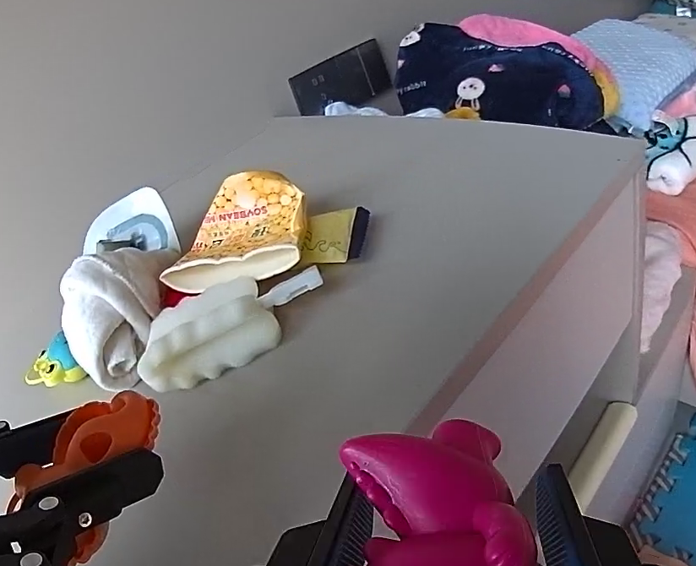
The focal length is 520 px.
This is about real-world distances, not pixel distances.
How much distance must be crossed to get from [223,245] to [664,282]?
1.775ft

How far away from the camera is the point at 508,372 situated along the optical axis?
10.35 inches

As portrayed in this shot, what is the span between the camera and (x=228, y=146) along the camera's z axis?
65.4cm

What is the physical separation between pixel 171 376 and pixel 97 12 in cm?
46.2

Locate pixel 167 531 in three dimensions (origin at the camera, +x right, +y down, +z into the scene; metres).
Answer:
(-0.090, 0.112, 0.215)

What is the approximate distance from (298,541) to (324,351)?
184 mm

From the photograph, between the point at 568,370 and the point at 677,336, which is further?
the point at 677,336

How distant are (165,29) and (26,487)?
553 mm

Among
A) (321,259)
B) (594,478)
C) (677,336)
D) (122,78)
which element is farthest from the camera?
(677,336)

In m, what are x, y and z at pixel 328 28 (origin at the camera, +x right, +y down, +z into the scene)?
(-0.043, -0.373, 0.698)

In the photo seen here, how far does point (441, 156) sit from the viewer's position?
0.407 metres

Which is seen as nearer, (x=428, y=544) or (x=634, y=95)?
(x=428, y=544)

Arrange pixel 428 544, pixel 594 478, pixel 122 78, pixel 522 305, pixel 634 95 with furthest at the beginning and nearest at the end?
pixel 634 95, pixel 122 78, pixel 594 478, pixel 522 305, pixel 428 544

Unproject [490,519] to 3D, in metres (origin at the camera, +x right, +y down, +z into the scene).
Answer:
(0.025, 0.043, 0.085)

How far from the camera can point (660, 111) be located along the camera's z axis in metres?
0.741

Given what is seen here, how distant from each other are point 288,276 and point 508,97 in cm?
41.8

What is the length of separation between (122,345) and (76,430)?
0.433 feet

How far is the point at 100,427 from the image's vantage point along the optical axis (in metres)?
0.170

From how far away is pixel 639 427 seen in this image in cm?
56.1

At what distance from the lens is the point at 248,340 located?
0.280m

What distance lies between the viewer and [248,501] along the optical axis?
213 mm

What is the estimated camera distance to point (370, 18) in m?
0.737

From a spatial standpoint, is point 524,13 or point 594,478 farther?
point 524,13
